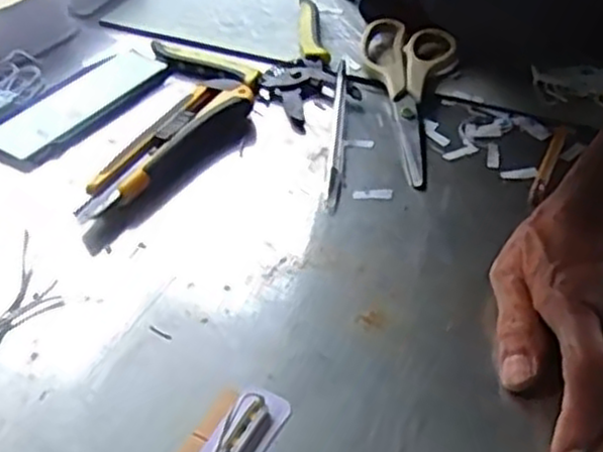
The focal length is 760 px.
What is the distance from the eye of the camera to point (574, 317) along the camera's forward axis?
33.7 centimetres

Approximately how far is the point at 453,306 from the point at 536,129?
180mm

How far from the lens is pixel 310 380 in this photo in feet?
1.217

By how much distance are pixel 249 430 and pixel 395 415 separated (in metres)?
0.085

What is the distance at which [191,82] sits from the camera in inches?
23.20

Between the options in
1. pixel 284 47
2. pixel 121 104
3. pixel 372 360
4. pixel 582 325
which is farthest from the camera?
pixel 284 47

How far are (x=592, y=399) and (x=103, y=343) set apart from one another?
0.784 ft

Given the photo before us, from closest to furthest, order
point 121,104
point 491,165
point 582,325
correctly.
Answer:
point 582,325, point 491,165, point 121,104

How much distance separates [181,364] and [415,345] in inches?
4.62

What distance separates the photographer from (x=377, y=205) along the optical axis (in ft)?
1.534

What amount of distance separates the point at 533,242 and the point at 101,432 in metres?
0.228

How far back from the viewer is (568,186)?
1.336 feet

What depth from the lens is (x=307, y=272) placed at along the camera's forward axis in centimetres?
42.5

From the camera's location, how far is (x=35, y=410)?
0.369 m

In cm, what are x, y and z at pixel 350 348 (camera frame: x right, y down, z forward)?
(2.5, 6.3, 38.6)

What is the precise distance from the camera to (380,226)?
45.5cm

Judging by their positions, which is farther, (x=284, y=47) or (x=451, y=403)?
(x=284, y=47)

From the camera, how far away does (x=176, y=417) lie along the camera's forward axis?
1.184 feet

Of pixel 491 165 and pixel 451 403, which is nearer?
pixel 451 403

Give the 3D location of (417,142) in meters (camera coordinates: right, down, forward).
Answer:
(0.079, -0.057, 0.507)

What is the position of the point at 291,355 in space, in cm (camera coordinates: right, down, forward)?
(-0.5, 6.5, 38.4)

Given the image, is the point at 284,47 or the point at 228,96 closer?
the point at 228,96

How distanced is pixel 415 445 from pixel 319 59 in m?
0.333
